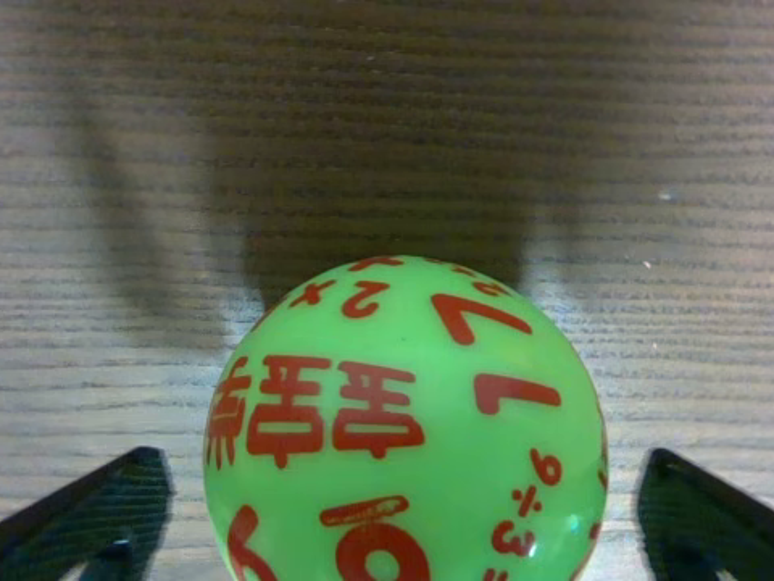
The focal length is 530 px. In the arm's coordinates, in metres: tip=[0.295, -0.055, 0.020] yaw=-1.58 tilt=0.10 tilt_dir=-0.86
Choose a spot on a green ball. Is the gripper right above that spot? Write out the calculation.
Green ball: pixel (407, 420)
Going straight down, the gripper lands at: (380, 379)
Offset right in the image: about 0.000 m
Offset up in the image: about 0.029 m, ignoring height (the point only appears below the landing spot because of the viewpoint)
Image right, in the arm's axes = (cos(yaw), sin(yaw)) = (cos(-1.58), sin(-1.58)) = (-0.009, -1.000)
Image up, in the arm's axes = (-sin(yaw), cos(yaw)) = (1.000, -0.009)
Move = offset right * image right + offset up * image up = 0.000 * (-0.009, -1.000) + 0.029 * (1.000, -0.009) = (0.029, 0.000) m
Target = tip + move = (0.295, -0.055) + (0.029, 0.000) = (0.324, -0.055) m
Length of the move = sqrt(0.029^2 + 0.000^2) = 0.029 m
Lined up (within 0.02 m)? 0.029 >= 0.02, so no
